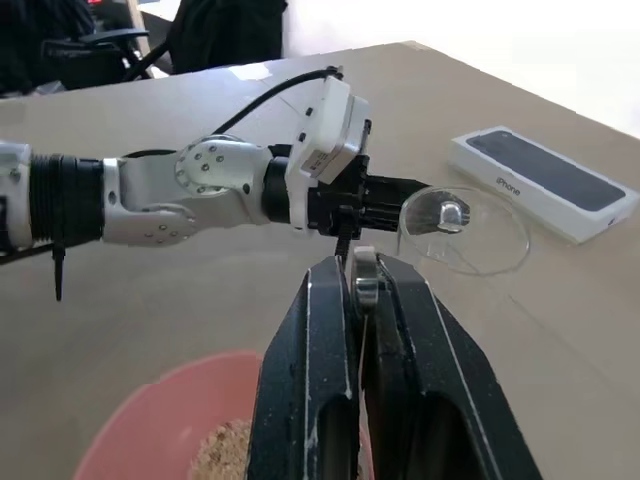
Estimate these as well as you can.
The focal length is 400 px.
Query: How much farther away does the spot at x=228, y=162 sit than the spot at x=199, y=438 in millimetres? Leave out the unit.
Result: 43
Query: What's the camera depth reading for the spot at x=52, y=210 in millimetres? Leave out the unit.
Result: 239
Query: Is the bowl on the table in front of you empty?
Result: No, the bowl isn't empty; it has small tan flakes or grains in it.
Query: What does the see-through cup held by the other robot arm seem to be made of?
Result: It seems to be made of clear glass or clear plastic.
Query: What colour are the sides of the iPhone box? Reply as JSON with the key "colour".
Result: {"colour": "white"}
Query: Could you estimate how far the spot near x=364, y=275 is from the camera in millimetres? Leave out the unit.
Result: 77
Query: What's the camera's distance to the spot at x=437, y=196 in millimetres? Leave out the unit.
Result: 243
